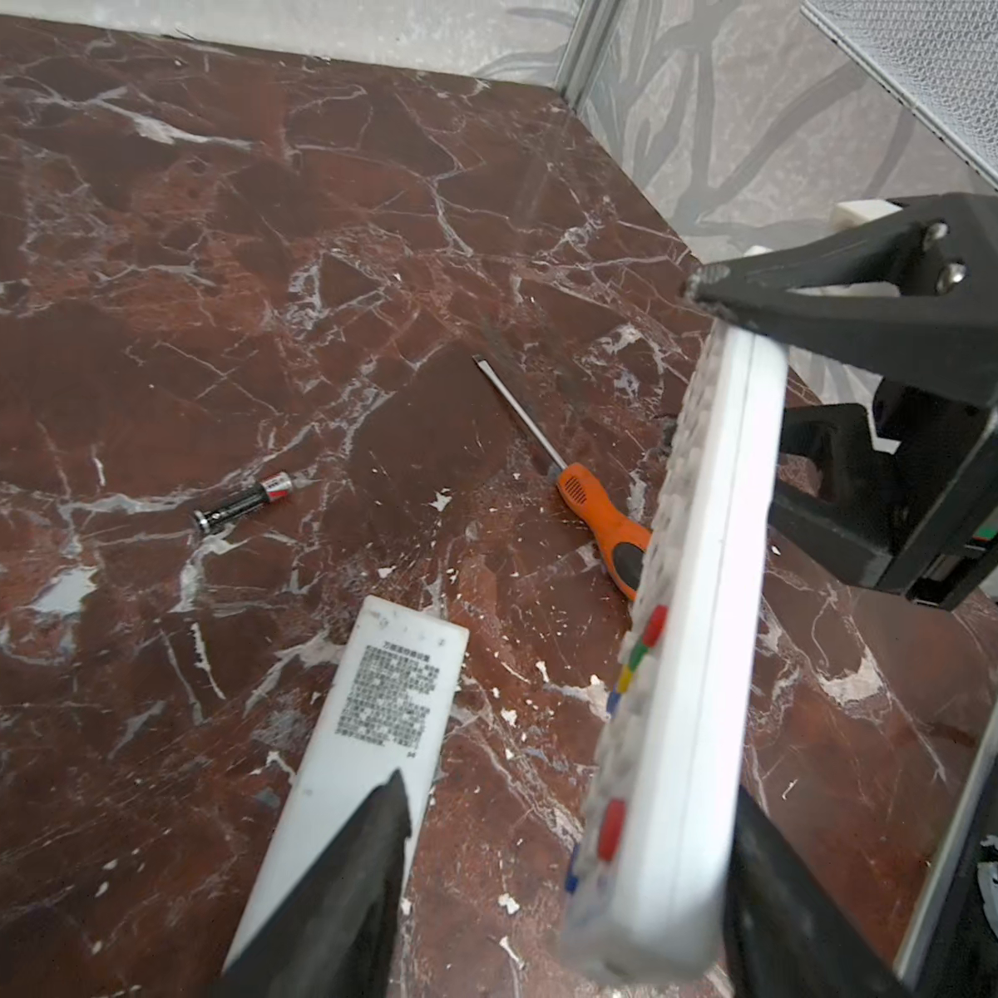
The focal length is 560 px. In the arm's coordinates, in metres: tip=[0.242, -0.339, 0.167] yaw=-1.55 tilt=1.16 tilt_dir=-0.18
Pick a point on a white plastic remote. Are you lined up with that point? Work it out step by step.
White plastic remote: pixel (695, 605)
Going straight down, the gripper lands at: (551, 821)
Offset right in the picture: about 0.015 m
Offset up in the picture: about 0.029 m
Picture right, in the arm's axes = (cos(yaw), sin(yaw)) = (cos(-1.55), sin(-1.55)) = (0.021, -1.000)
Picture up, in the arm's axes = (-sin(yaw), cos(yaw)) = (1.000, 0.021)
Move = offset right * picture right + offset up * picture up = 0.015 * (0.021, -1.000) + 0.029 * (1.000, 0.021) = (0.029, -0.014) m
New position = tip + move = (0.242, -0.339) + (0.029, -0.014) = (0.271, -0.353) m
Distance to move = sqrt(0.029^2 + (-0.014)^2) = 0.032 m
Lined up (within 0.02 m)? 0.032 >= 0.02, so no
